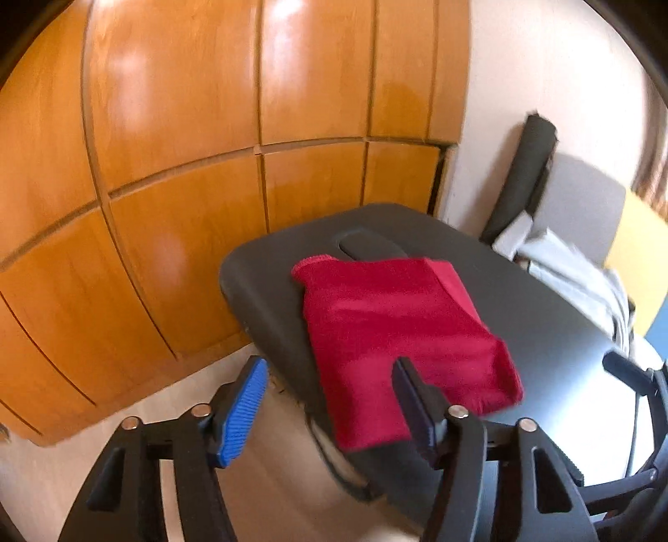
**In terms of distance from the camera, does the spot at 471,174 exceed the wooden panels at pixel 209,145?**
yes

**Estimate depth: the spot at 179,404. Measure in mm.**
718 millimeters

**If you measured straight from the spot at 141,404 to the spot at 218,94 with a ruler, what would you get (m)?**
0.954 meters

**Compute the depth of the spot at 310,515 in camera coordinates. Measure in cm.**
50.7 centimeters

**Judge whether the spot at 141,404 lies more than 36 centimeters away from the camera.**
yes

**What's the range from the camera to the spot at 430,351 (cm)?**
26.0 centimeters

